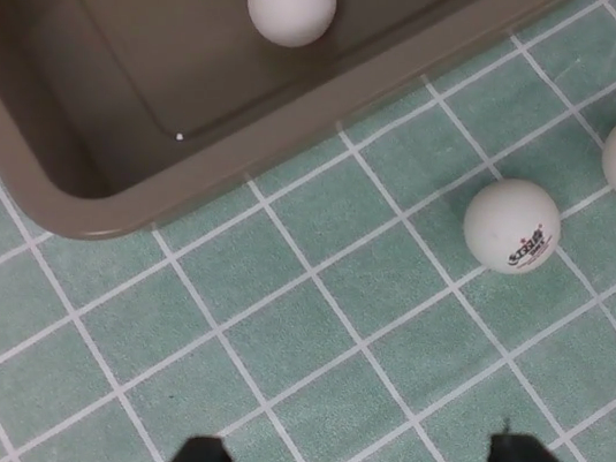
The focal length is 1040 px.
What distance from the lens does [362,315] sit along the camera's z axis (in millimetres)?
445

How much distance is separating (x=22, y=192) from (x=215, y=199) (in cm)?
10.8

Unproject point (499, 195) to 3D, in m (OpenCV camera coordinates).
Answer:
(0.079, -0.015, 0.427)

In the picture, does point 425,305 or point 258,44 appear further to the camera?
point 258,44

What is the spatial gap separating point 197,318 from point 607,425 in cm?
17.8

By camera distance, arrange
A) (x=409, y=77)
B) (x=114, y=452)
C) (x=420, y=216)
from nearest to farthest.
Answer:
(x=409, y=77)
(x=114, y=452)
(x=420, y=216)

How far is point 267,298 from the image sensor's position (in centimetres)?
44.9

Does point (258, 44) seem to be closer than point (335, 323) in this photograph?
No

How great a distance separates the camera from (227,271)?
45.5 cm

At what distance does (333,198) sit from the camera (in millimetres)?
466

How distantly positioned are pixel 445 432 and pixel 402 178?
11.7cm

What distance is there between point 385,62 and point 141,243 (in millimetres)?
144

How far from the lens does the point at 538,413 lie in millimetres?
427

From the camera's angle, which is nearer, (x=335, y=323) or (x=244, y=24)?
(x=335, y=323)

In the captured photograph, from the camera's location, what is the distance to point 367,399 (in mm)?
431

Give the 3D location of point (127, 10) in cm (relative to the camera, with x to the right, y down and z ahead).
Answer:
(-8.7, -10.6, 50.7)

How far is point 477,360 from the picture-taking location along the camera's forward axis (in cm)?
43.6

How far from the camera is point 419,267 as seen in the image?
452mm

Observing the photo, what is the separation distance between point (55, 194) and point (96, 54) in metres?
0.143

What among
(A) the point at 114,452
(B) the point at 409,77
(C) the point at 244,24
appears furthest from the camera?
(C) the point at 244,24

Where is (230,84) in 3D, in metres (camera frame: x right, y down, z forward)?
(-0.036, -0.069, 0.489)

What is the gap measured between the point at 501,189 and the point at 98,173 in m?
0.180

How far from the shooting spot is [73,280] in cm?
45.6
